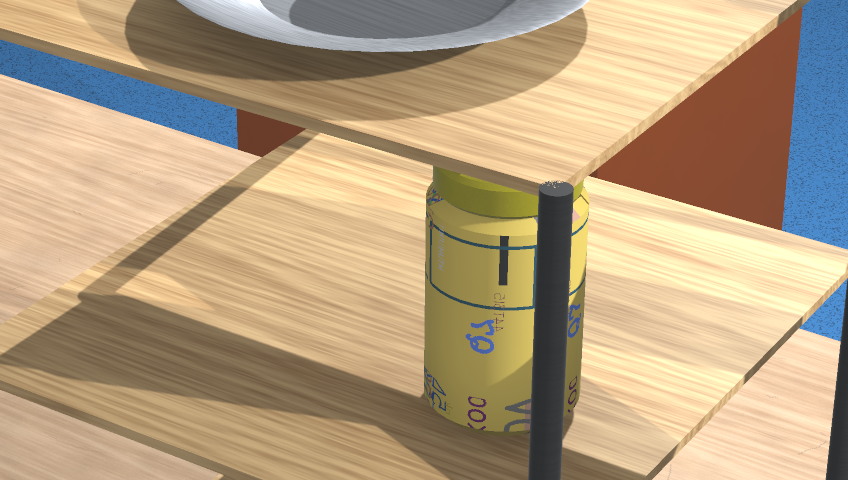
3D distance between the jar at [490, 302] and pixel [217, 458] ... 5.1 inches
pixel [41, 362] distance from viewpoint ... 40.5 inches
closest to lens, pixel [846, 315] or the jar at [490, 302] ... the jar at [490, 302]
pixel [732, 445] farther than pixel [217, 458] by ... 12.8 inches
pixel [707, 224] distance from viewpoint ... 45.1 inches
